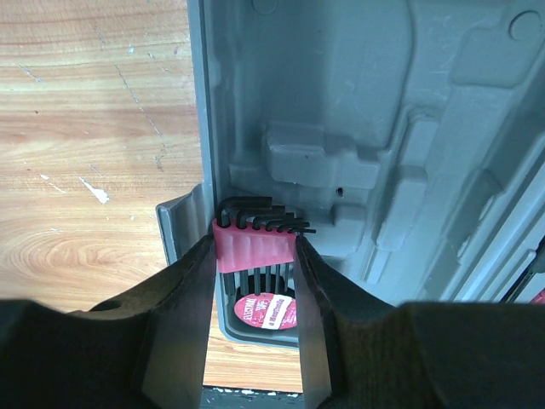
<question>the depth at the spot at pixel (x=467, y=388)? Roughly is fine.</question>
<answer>about 3 cm</answer>
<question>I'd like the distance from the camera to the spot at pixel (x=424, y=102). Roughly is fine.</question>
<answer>about 12 cm</answer>
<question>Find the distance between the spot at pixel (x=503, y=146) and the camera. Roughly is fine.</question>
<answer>about 13 cm</answer>
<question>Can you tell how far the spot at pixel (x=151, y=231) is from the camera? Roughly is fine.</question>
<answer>about 19 cm</answer>
